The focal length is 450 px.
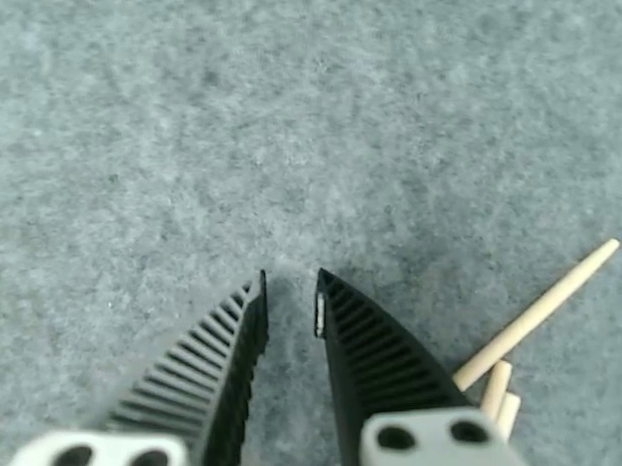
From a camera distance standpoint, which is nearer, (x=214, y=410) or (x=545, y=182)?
(x=214, y=410)

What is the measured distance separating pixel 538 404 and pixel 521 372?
1.2cm

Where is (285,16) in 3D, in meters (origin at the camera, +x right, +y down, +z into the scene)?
(-0.008, -0.070, 0.146)

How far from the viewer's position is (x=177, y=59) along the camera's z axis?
140mm

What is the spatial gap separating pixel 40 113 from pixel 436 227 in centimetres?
12.6

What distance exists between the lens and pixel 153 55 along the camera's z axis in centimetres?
13.8

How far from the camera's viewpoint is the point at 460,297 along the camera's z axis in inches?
5.87

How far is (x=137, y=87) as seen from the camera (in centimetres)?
13.7

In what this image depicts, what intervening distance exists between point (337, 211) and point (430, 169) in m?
0.04

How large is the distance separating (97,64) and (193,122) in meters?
0.03

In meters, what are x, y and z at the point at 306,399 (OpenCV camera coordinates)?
(-0.001, 0.050, 0.138)

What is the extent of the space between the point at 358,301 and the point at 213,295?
4.8 centimetres

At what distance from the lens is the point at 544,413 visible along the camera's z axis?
149mm

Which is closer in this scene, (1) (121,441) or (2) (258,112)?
(1) (121,441)

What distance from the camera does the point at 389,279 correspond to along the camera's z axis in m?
0.15

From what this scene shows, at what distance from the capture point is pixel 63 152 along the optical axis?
132 mm

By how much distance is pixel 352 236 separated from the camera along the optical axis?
0.476 feet

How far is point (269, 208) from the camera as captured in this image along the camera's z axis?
5.56 inches

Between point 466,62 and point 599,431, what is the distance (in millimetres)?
131

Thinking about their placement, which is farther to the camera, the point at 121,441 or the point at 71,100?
the point at 71,100

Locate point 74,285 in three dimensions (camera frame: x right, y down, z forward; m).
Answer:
(-0.067, 0.015, 0.130)
